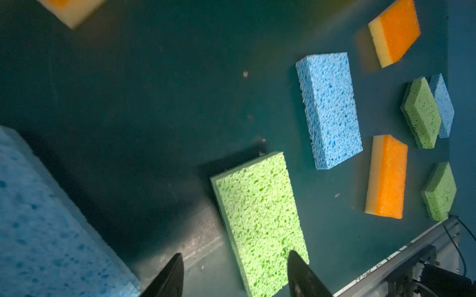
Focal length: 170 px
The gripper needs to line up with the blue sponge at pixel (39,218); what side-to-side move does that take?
106 mm left
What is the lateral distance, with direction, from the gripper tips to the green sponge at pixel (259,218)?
23 mm right
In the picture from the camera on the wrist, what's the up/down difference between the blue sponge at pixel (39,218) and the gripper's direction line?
22 mm up
